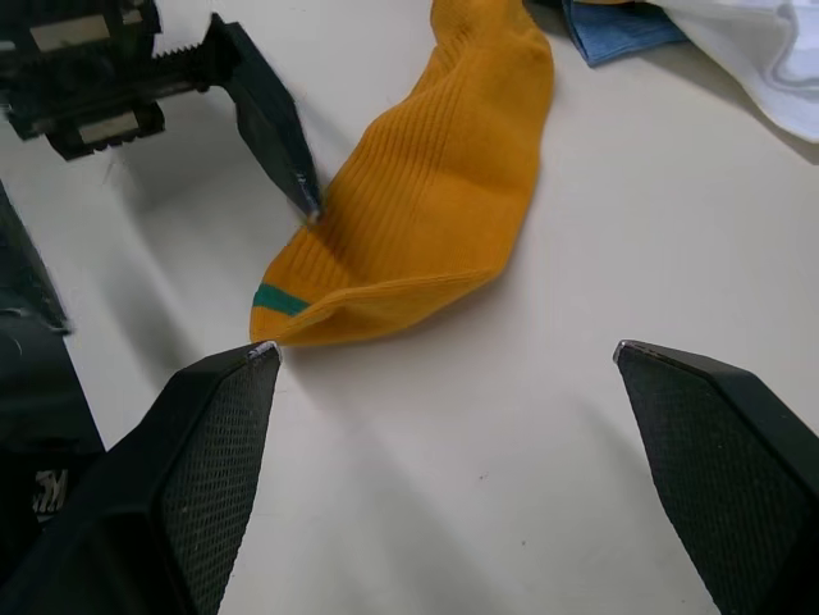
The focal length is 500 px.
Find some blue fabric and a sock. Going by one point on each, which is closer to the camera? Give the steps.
Blue fabric: at (607, 32), depth ≈ 23.8 cm
Sock: at (428, 201), depth ≈ 18.8 cm
Comparison: 18.8 < 23.8
Closer to the camera: sock
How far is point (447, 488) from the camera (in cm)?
15.5
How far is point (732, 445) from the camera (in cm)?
6.8
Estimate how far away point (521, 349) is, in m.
0.17
